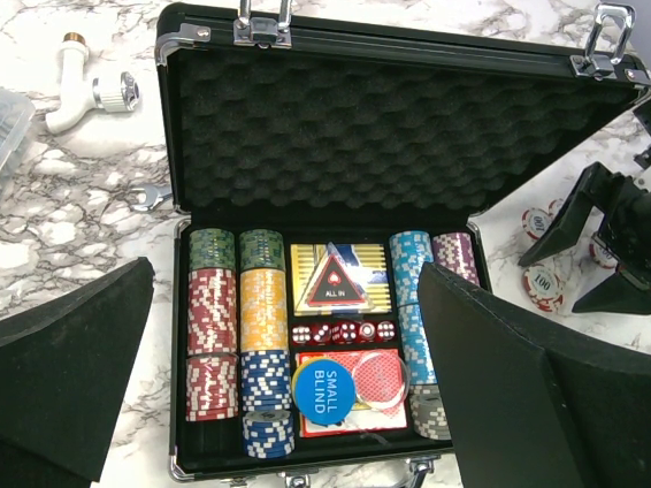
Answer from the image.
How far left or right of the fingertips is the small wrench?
Left: 135 mm.
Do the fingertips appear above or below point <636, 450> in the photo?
Above.
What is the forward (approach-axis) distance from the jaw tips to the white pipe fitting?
About 285 mm.
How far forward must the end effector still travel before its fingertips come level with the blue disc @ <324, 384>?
About 48 mm.
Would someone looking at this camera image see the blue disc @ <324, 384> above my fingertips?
No.
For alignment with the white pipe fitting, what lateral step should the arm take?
Left: 175 mm.
